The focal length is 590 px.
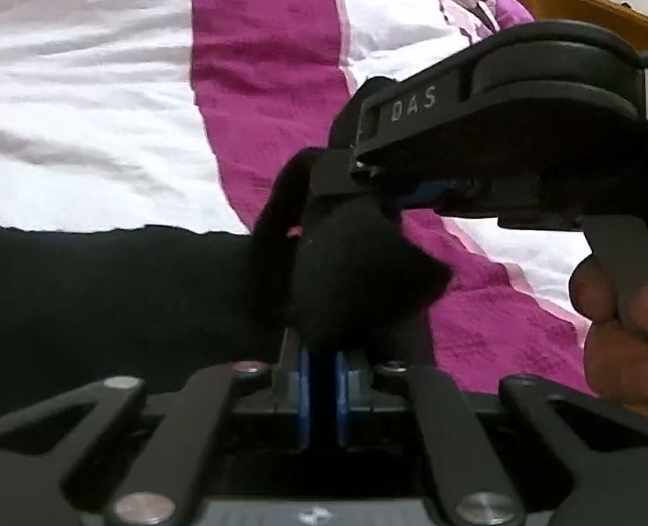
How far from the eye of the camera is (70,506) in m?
0.059

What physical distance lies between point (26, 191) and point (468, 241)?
0.354m

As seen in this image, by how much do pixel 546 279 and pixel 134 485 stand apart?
436 mm

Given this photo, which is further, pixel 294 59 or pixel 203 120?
pixel 294 59

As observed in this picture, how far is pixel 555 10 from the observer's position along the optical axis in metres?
2.222

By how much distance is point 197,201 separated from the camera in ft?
1.417

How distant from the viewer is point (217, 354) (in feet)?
0.958

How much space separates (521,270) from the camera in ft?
1.500

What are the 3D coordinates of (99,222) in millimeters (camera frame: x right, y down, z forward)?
(-152, -25, 376)

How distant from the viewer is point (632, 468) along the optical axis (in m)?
0.064

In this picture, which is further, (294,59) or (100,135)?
(294,59)

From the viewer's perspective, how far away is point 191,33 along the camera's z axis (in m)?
0.597

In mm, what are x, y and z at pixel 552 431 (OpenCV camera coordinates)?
(32, 25, 77)

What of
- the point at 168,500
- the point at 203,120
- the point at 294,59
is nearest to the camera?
the point at 168,500

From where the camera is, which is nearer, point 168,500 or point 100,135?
point 168,500

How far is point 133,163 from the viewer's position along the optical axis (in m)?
0.435

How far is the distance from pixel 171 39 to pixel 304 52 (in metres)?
0.156

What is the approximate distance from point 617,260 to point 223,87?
20.41 inches

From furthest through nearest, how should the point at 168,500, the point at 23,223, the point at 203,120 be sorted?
the point at 203,120
the point at 23,223
the point at 168,500

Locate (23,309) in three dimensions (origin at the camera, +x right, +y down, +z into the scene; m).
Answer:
(-0.153, 0.027, 0.271)

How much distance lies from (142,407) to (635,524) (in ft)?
0.243

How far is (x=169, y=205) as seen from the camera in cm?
41.6

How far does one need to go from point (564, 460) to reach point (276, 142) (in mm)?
491
